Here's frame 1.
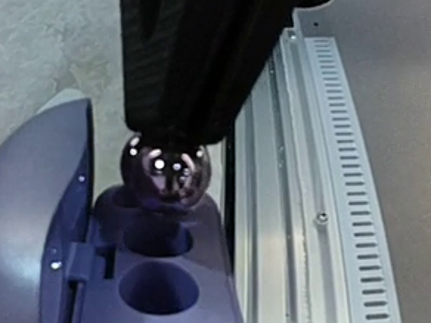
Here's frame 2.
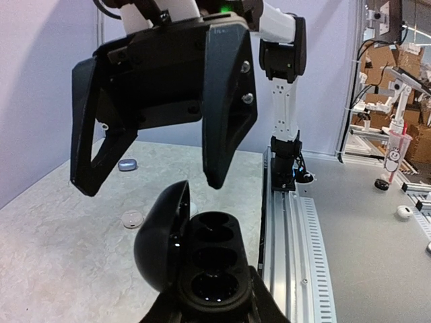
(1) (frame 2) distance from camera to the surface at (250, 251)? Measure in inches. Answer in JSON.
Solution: {"estimate_in": 16.6}
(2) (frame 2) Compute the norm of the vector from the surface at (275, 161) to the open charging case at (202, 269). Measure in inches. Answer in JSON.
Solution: {"estimate_in": 24.8}
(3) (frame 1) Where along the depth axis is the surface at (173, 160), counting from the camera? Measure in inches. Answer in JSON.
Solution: {"estimate_in": 3.2}
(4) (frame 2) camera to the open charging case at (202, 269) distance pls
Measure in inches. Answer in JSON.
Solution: {"estimate_in": 2.8}
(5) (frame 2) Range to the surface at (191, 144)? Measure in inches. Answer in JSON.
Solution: {"estimate_in": 36.9}
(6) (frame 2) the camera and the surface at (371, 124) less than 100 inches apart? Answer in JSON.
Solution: {"estimate": true}
